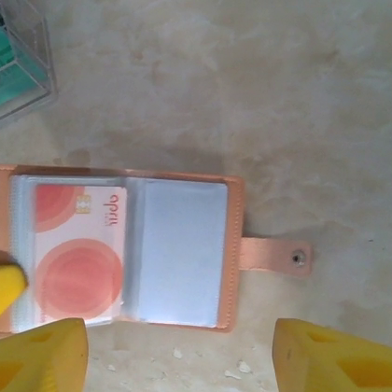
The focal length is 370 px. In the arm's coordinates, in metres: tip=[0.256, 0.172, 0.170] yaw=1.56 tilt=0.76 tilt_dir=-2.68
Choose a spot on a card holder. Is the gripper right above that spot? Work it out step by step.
Card holder: pixel (178, 246)
Spot straight below the gripper: (278, 299)
Gap right in the image ≈ -0.052 m
Gap up in the image ≈ 0.033 m
Image right, in the arm's axes = (cos(yaw), sin(yaw)) = (cos(1.56), sin(1.56)) = (0.011, 1.000)
Image up, in the arm's axes = (-sin(yaw), cos(yaw)) = (-1.000, 0.011)
Move = gap right × image right + gap up × image up = -0.052 × (0.011, 1.000) + 0.033 × (-1.000, 0.011) = (-0.034, -0.052) m
Target = tip + move = (0.256, 0.172) + (-0.034, -0.052) = (0.222, 0.120) m
Distance to move = √((-0.034)² + (-0.052)²) = 0.062 m
Lined up (within 0.02 m)? 0.062 ≥ 0.02, so no
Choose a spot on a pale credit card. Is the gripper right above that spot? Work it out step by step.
Pale credit card: pixel (79, 255)
Spot straight below the gripper: (278, 299)
Gap right in the image ≈ -0.103 m
Gap up in the image ≈ 0.027 m
Image right, in the arm's axes = (cos(yaw), sin(yaw)) = (cos(1.56), sin(1.56)) = (0.011, 1.000)
Image up, in the arm's axes = (-sin(yaw), cos(yaw)) = (-1.000, 0.011)
Move = gap right × image right + gap up × image up = -0.103 × (0.011, 1.000) + 0.027 × (-1.000, 0.011) = (-0.028, -0.103) m
Target = tip + move = (0.256, 0.172) + (-0.028, -0.103) = (0.228, 0.069) m
Distance to move = √((-0.028)² + (-0.103)²) = 0.107 m
Lined up (within 0.02 m)? 0.107 ≥ 0.02, so no
